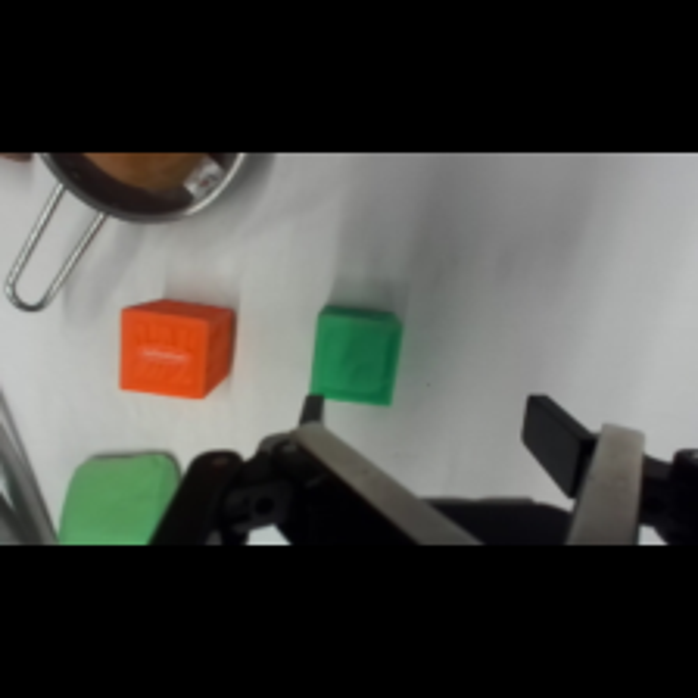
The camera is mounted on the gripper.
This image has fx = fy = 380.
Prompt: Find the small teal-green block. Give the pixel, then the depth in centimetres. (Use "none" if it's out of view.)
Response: (359, 353), 23.1 cm

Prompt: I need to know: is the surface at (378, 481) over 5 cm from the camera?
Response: yes

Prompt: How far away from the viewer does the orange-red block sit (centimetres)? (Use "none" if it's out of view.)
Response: 23.2 cm

